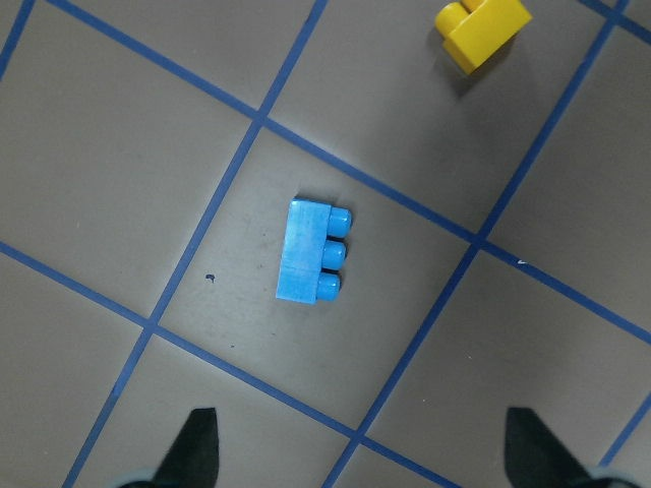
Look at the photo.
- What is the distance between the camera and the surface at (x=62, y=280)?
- 455 millimeters.
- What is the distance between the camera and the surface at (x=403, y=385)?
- 472 millimeters.
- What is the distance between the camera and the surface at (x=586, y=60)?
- 415 millimeters.
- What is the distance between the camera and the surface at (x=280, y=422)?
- 479 millimeters.
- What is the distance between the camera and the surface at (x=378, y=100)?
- 423 millimeters.
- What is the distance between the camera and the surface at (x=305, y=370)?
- 469 millimeters.
